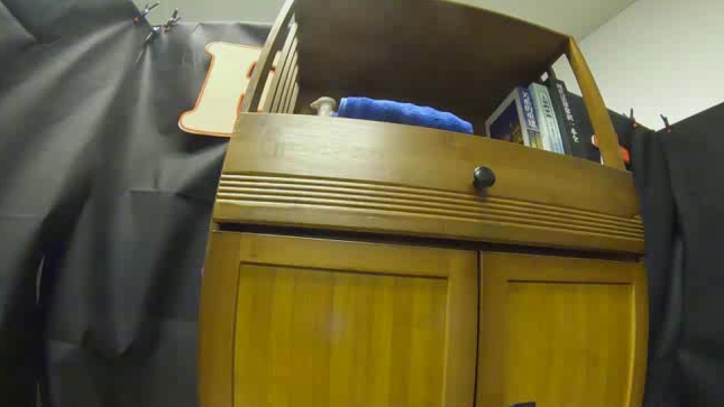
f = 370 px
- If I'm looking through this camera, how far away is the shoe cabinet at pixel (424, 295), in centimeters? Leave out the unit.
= 34
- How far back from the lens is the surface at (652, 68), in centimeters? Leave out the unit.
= 114
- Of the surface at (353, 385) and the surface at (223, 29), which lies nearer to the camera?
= surface at (353, 385)
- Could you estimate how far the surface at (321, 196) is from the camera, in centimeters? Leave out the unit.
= 36
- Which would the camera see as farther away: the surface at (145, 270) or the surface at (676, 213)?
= surface at (676, 213)
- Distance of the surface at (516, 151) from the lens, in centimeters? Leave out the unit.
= 42
